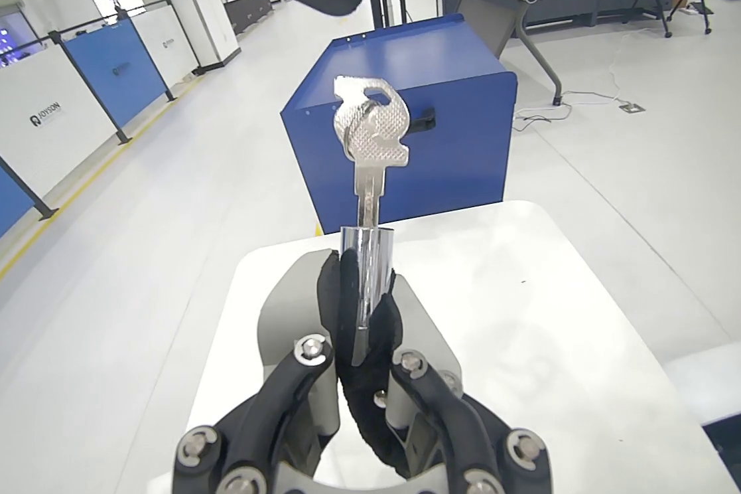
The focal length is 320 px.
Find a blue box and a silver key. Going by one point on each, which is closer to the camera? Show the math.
Blue box: pixel (439, 66), depth ≈ 60.4 cm
Silver key: pixel (369, 129), depth ≈ 10.9 cm
Comparison: 10.9 < 60.4
Closer: silver key
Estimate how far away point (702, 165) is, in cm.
151.0
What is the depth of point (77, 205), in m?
2.638
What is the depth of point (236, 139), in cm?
277.9
